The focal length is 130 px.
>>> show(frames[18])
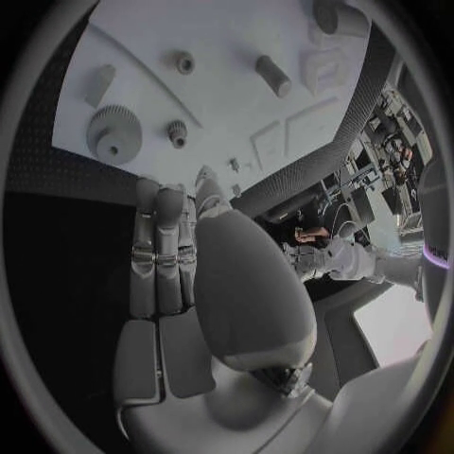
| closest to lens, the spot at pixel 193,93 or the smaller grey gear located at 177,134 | The spot at pixel 193,93. |
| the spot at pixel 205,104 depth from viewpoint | 10.5cm. |
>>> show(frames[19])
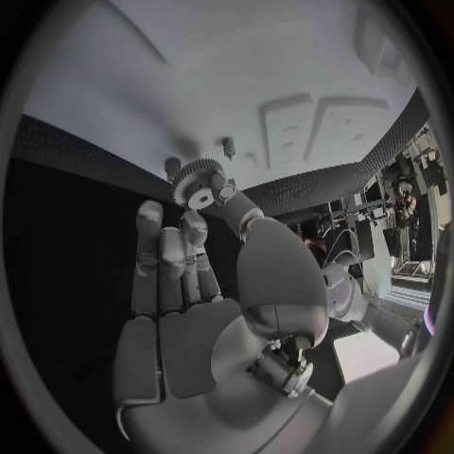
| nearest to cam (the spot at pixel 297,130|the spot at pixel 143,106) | The spot at pixel 143,106. |
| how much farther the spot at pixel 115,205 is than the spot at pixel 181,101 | 28.2cm. |
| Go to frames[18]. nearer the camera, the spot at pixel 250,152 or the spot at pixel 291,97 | The spot at pixel 291,97. |
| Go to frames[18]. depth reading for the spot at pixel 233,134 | 16.1cm. |
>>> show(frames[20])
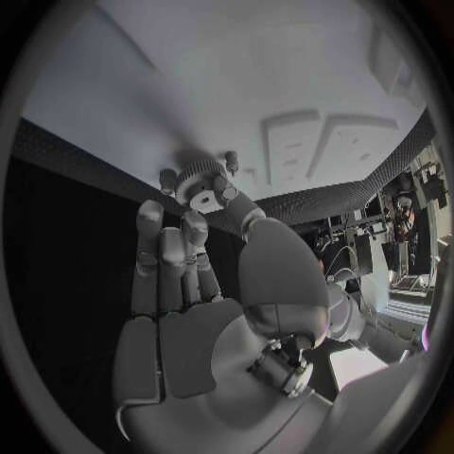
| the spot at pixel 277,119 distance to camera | 8.6cm. |
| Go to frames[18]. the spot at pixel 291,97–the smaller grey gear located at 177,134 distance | 15.1cm. |
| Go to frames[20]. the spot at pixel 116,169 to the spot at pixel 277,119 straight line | 17.7cm. |
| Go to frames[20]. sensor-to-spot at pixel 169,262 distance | 8.2cm. |
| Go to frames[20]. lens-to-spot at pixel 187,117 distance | 8.4cm. |
